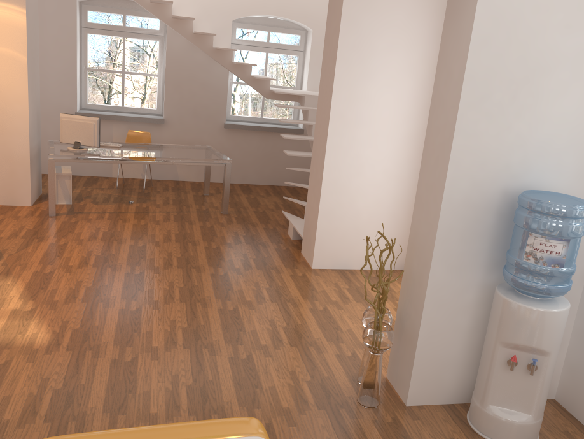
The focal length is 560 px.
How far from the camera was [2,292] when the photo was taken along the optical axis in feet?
15.4

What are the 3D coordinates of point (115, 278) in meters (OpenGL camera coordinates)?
(-1.62, -0.54, -5.18)

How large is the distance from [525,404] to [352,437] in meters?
1.04

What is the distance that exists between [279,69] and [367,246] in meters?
8.46

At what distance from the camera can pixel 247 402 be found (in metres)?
3.53

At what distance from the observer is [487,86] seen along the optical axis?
316 centimetres

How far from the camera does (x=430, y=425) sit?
3.48 metres

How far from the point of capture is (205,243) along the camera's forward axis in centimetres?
639

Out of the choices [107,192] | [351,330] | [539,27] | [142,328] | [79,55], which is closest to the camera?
[539,27]

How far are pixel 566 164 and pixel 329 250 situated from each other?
2901 mm

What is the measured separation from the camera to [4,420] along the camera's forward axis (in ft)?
10.3

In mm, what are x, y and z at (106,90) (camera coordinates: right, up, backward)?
(-3508, 2430, -10679)

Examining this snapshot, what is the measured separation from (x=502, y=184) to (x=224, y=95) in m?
6.47

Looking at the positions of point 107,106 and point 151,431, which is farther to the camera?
point 107,106

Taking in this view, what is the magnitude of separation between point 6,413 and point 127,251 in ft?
9.22

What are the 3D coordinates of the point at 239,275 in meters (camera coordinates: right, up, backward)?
(-0.52, -0.55, -5.56)

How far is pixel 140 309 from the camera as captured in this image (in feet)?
15.2

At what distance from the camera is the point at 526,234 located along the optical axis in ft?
10.3

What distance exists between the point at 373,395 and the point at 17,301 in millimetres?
2938

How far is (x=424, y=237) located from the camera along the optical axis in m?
3.50

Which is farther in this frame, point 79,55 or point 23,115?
point 79,55

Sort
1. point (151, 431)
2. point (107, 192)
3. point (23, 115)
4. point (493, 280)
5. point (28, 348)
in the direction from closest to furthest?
1. point (151, 431)
2. point (493, 280)
3. point (28, 348)
4. point (23, 115)
5. point (107, 192)

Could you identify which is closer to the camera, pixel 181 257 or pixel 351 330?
pixel 351 330
